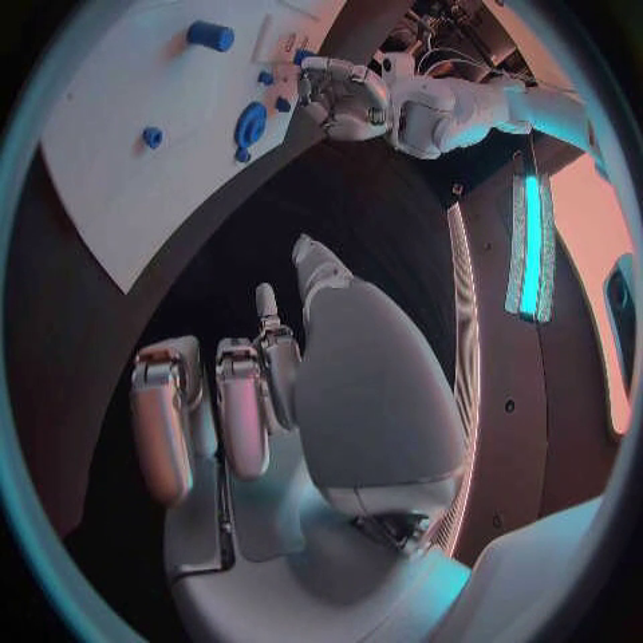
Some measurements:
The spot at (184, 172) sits 15 cm from the camera.
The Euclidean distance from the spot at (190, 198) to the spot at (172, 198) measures 4 cm.
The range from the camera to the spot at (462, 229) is 170 cm.
